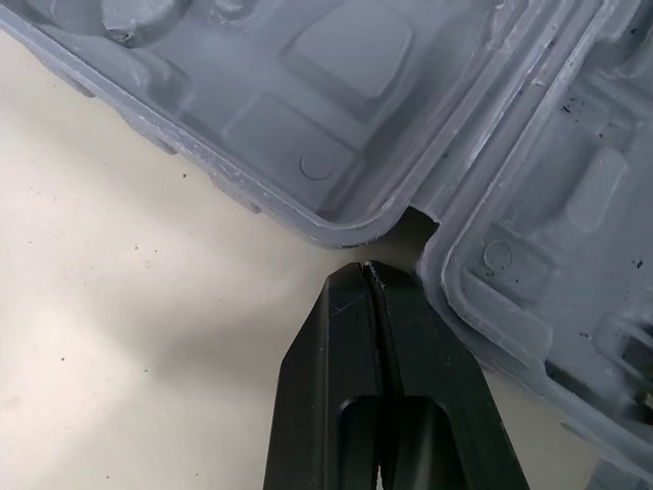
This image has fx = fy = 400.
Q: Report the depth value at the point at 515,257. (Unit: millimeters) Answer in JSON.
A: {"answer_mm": 101}
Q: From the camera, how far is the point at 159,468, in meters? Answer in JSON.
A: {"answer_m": 0.091}
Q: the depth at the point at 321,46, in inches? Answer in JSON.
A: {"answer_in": 4.2}
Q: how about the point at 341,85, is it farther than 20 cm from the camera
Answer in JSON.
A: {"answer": false}
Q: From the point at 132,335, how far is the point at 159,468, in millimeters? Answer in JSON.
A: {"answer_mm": 31}
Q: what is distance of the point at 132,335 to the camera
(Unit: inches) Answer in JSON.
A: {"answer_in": 3.8}
